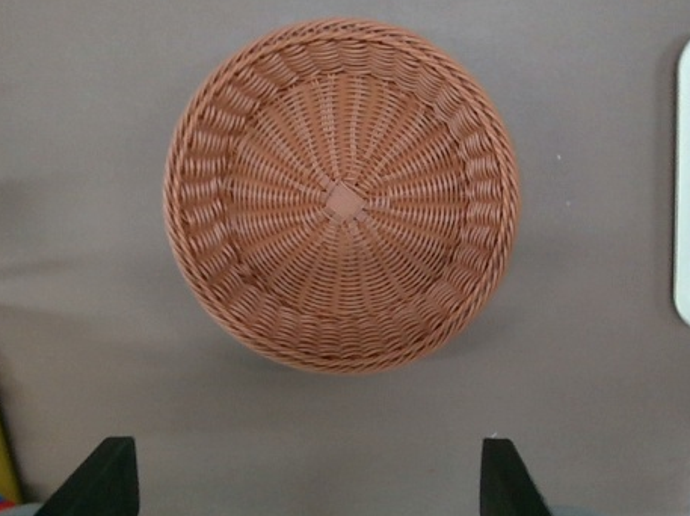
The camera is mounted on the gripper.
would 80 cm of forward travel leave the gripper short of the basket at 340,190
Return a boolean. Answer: false
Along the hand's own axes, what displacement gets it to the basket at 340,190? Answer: left 0.1 cm, then up 5.3 cm, then forward 37.2 cm
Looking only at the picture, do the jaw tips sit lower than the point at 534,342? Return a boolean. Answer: true
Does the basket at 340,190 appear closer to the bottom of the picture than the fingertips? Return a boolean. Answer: false
